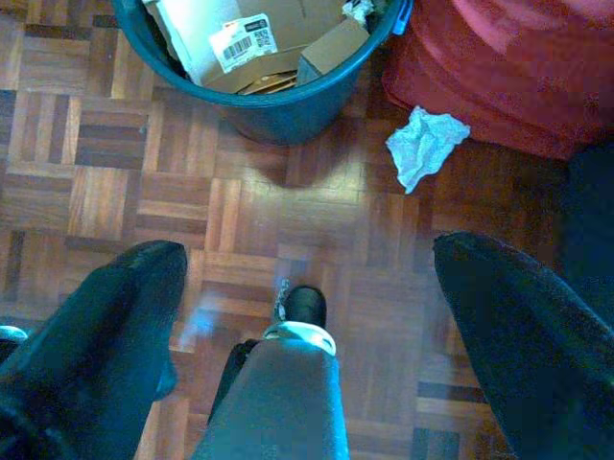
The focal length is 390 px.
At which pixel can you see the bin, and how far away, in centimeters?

287,106, 39.2 cm

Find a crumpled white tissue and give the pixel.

422,146

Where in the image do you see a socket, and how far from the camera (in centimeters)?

No socket visible.

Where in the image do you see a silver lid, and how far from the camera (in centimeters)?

Silver lid not found.

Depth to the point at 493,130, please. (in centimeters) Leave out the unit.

57.7

